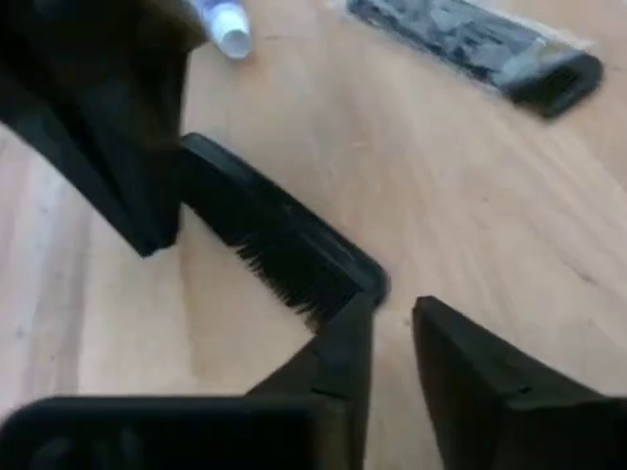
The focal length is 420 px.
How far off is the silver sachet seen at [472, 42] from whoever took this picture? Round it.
0.17 m
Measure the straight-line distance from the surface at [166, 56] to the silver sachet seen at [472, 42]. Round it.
0.12 m
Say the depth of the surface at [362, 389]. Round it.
0.07 m
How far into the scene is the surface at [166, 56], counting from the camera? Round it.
0.14 m
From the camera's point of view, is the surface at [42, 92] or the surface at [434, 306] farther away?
the surface at [42, 92]
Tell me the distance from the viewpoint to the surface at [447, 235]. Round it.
0.13 m
